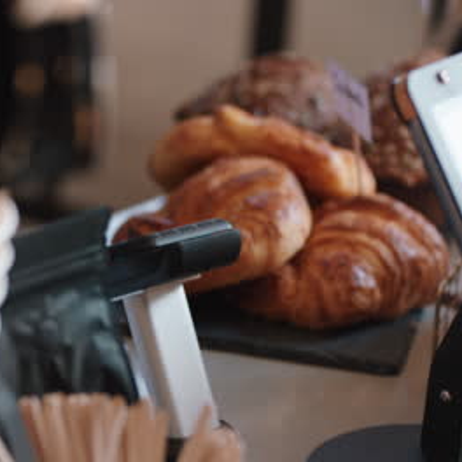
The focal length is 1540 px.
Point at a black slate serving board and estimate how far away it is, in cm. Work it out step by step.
Pixel: (305, 342)
Edge pixels: (195, 324), (408, 352)
Span in the image = √((408 − 195)² + (352 − 324)²) = 215 px
Physical span ≈ 13.9 cm
Distance = focal length × physical span / span in the image = 1540 × 13.9 / 215 = 99.6 cm
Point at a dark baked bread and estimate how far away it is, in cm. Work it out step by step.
Pixel: (356, 266)
Edge pixels: (242, 307), (441, 238)
Span in the image = √((441 − 242)² + (307 − 238)²) = 211 px
Physical span ≈ 13.9 cm
Distance = focal length × physical span / span in the image = 1540 × 13.9 / 211 = 101.5 cm
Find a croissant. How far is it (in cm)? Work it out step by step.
Pixel: (265, 142)
Edge pixels: (163, 139), (371, 172)
Span in the image = √((371 − 163)² + (172 − 139)²) = 211 px
Physical span ≈ 15.1 cm
Distance = focal length × physical span / span in the image = 1540 × 15.1 / 211 = 110.2 cm
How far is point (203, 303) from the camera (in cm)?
104.5
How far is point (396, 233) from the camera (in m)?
1.023
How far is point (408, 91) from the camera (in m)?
0.710
